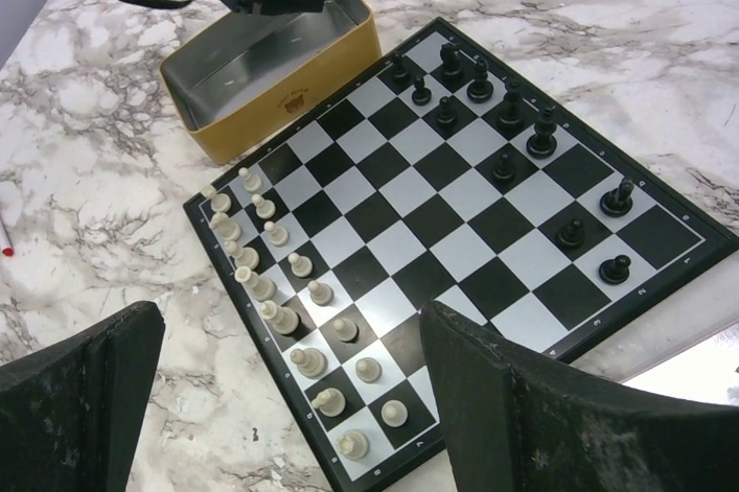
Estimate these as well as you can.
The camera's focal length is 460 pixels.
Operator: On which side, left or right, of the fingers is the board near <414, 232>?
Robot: right
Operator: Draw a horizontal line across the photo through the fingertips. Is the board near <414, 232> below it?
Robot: no
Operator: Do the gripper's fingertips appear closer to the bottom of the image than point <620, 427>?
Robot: no
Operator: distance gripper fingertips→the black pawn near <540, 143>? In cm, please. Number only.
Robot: 25.4
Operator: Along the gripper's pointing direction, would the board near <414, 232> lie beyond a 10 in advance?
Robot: no
